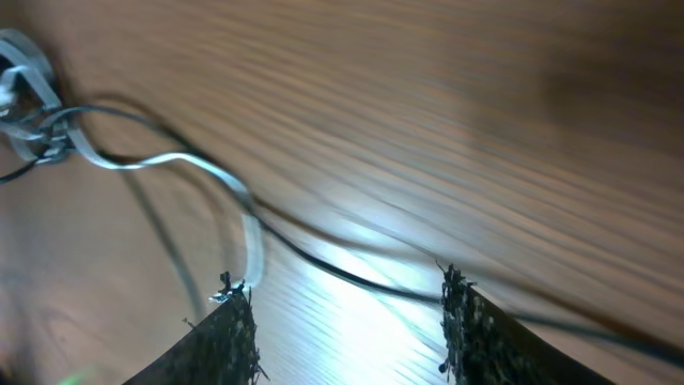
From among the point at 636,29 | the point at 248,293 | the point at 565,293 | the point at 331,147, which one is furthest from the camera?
the point at 248,293

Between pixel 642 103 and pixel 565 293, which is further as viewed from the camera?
pixel 565 293

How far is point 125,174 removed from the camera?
0.269 meters

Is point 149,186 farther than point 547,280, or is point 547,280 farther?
point 149,186

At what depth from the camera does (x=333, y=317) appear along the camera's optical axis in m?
0.206

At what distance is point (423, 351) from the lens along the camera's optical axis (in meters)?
0.185

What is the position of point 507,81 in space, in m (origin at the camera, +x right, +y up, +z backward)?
(0.071, 0.046, -0.145)

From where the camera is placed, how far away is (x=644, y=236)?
0.134 m

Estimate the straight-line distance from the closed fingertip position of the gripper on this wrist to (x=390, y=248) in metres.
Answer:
0.092

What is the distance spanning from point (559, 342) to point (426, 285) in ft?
0.203

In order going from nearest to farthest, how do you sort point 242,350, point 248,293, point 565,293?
point 242,350 < point 565,293 < point 248,293

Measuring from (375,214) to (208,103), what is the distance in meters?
0.127

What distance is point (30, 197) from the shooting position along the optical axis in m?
0.344

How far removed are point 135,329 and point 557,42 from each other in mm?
362

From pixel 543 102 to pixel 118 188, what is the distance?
296 mm

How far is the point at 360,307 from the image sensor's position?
0.646 feet

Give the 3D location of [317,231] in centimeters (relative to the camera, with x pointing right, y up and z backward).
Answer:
(-1.2, -2.3, -20.0)

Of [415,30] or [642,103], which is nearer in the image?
[642,103]

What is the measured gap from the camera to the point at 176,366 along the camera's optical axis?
6.1 centimetres

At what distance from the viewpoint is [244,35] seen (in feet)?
0.650

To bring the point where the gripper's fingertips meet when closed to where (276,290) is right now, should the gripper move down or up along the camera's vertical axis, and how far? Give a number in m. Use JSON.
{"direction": "down", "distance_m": 0.029}

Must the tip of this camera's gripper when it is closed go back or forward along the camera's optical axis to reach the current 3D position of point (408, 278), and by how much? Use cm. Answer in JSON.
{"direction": "forward", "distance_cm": 8.6}

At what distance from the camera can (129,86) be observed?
9.77 inches

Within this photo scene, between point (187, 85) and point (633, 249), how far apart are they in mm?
250

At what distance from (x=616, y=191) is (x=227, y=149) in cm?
20.0

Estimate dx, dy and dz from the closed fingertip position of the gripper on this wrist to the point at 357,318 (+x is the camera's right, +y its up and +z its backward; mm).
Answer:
(11, -38, -104)

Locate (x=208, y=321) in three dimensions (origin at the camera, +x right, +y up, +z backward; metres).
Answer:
(-0.030, -0.030, -0.078)
